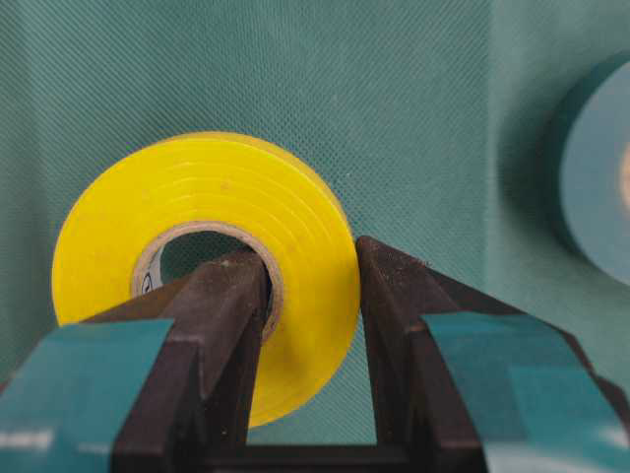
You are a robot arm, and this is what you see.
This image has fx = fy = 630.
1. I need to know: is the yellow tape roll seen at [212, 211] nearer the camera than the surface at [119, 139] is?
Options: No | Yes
Yes
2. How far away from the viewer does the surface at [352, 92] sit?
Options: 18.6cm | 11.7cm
18.6cm
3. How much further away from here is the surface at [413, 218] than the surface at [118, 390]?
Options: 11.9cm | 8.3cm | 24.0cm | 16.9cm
11.9cm
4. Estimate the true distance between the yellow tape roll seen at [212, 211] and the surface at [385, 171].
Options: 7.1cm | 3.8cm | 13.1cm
7.1cm
